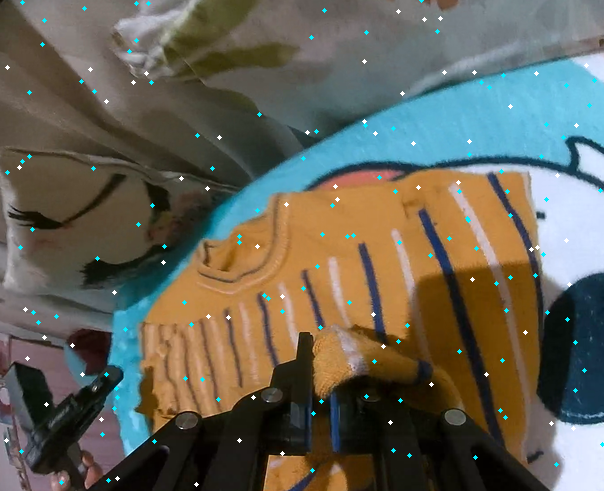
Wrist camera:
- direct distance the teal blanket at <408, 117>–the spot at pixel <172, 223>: 28.5 centimetres
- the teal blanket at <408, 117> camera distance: 18.5 centimetres
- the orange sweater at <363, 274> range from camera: 14.6 centimetres
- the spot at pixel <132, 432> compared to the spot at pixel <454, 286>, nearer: the spot at pixel <454, 286>
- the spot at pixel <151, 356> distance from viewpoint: 28.7 centimetres
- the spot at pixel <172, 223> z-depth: 31.6 centimetres
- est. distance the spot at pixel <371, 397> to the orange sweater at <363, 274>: 8.0 centimetres
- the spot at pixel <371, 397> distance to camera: 7.4 centimetres
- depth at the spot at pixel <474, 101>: 15.2 centimetres
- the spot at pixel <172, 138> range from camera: 26.4 centimetres
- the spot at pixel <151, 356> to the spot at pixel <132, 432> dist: 26.8 centimetres
